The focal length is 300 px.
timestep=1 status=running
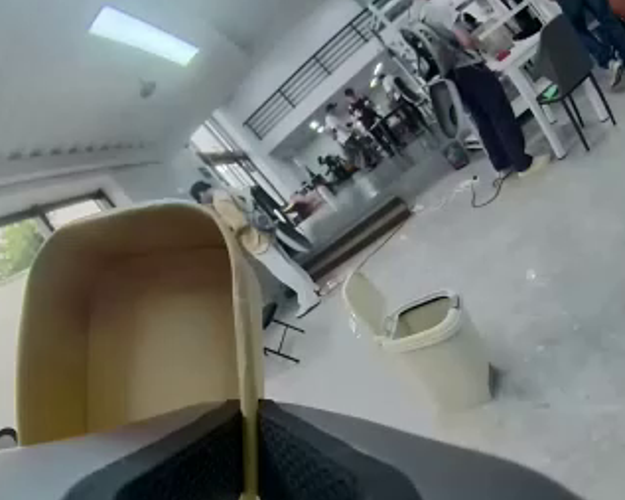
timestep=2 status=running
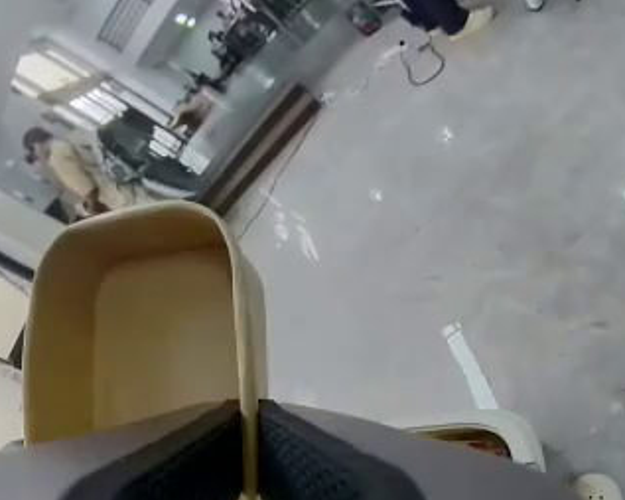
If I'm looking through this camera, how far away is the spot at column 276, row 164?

2.25m

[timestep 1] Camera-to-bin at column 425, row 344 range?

0.85m

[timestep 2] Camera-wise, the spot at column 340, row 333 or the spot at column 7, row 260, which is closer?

the spot at column 340, row 333

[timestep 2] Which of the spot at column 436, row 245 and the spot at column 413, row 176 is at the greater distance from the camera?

the spot at column 413, row 176

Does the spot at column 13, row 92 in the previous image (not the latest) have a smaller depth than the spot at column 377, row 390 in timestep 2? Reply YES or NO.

NO

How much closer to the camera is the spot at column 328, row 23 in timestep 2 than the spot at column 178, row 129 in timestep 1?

1.36m

